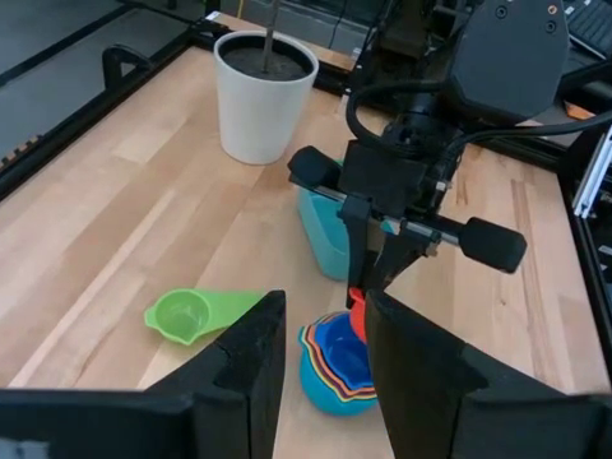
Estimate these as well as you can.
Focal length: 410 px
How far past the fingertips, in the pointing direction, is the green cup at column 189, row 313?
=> 25.9 centimetres along the approach axis.
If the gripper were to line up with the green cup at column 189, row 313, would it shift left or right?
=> I'd say left.
